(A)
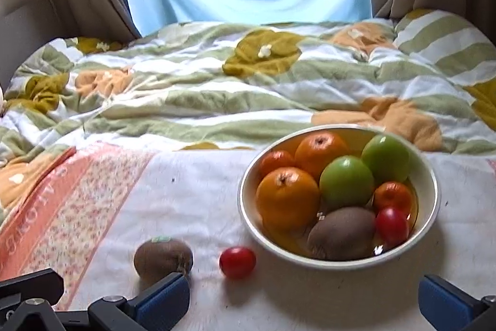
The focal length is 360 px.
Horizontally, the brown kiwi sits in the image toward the right.
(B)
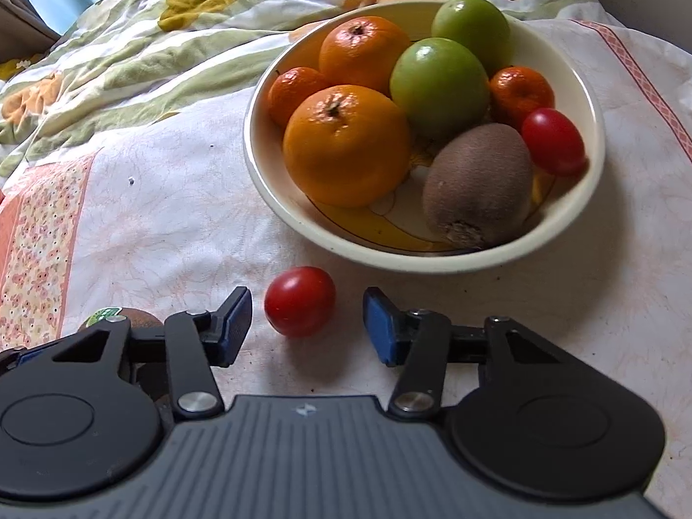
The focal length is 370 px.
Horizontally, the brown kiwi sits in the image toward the right.
